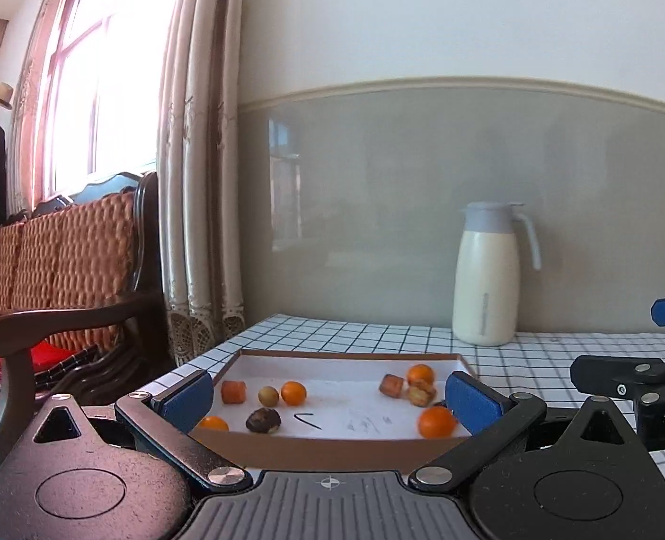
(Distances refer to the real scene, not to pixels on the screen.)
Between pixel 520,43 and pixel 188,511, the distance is 0.956 m.
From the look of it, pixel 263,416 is 0.371 m from the camera.
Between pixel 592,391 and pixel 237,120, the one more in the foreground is pixel 592,391.
